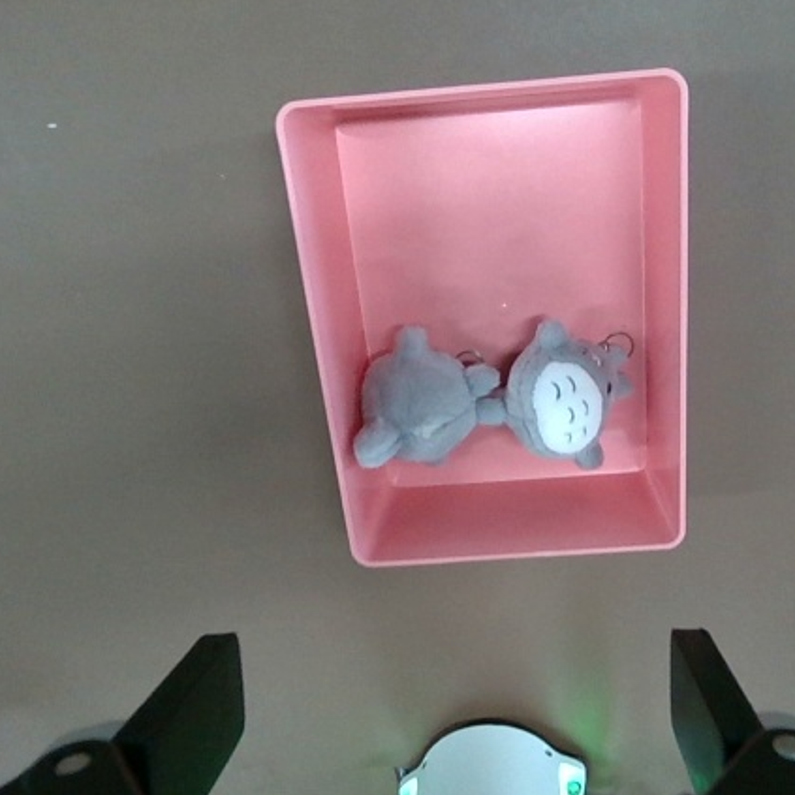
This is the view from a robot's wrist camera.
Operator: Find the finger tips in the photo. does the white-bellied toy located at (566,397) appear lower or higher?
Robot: higher
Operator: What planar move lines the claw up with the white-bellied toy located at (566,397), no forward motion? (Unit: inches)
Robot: right by 2.3, up by 0.2
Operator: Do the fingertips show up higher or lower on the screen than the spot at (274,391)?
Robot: lower
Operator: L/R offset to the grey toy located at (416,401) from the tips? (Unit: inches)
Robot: left by 1.9
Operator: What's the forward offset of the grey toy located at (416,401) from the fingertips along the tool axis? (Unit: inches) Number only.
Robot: 14.2
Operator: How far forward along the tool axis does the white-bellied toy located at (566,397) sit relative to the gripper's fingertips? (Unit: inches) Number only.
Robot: 13.8
